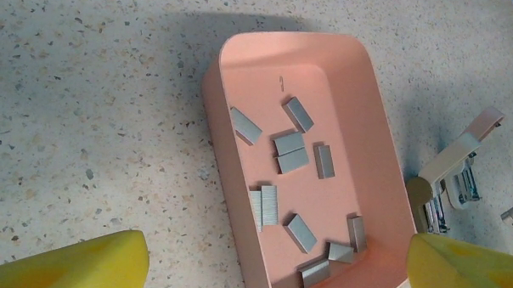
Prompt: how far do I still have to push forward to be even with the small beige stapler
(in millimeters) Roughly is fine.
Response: 171 mm

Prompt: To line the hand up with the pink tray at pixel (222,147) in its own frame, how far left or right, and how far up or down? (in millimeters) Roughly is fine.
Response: left by 32 mm / down by 26 mm

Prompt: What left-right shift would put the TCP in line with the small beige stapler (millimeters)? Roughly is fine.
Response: right by 149 mm

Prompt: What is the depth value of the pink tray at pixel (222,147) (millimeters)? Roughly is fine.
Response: 196 mm

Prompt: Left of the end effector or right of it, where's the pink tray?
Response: left

